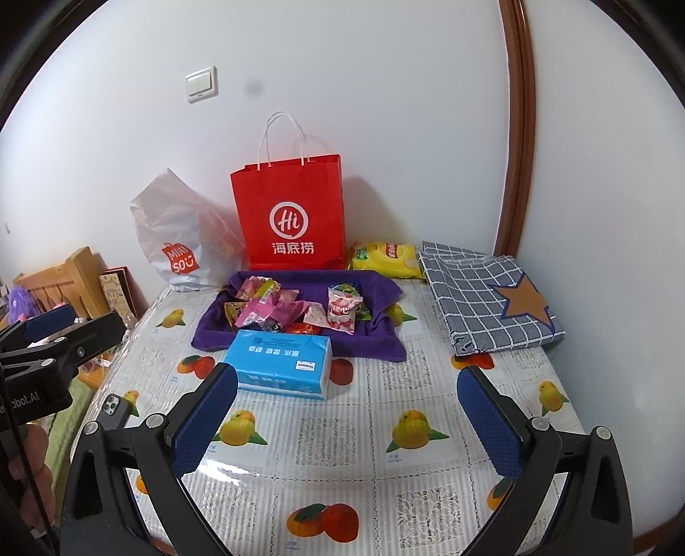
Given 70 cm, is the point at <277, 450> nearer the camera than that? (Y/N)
Y.
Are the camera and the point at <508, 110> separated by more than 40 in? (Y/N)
N.
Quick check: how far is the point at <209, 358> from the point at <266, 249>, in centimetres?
About 26.9 cm.
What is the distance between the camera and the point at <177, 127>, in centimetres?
About 48.0 cm.
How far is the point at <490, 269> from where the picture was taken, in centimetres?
About 58.5 cm.
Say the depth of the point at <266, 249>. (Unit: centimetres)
About 56.6 cm.
